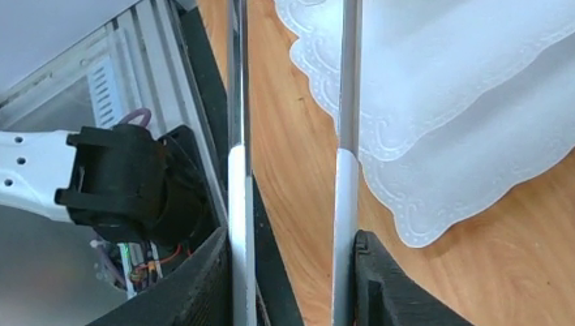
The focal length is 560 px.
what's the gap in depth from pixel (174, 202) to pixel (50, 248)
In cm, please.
13.8 centimeters
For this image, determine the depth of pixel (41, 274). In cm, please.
63.8 centimeters
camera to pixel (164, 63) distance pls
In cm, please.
66.5 centimeters
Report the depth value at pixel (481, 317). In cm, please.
41.3 centimeters
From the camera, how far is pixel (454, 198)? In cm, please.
44.0 centimeters
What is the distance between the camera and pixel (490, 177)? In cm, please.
43.3 centimeters
